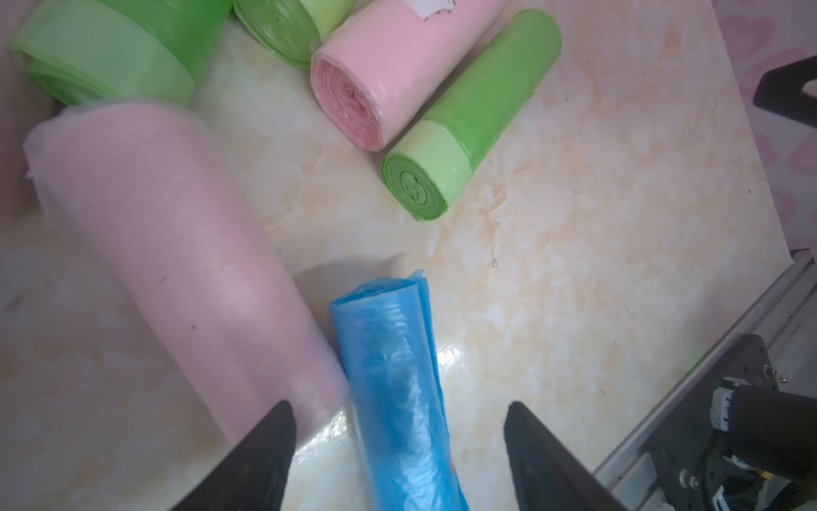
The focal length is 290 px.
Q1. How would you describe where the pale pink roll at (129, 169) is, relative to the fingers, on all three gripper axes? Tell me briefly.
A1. Head 8.9 cm left, 6.9 cm up and 3.4 cm forward.

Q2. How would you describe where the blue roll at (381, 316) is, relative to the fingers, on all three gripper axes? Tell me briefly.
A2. Head 0.8 cm left, 1.2 cm up and 3.4 cm forward.

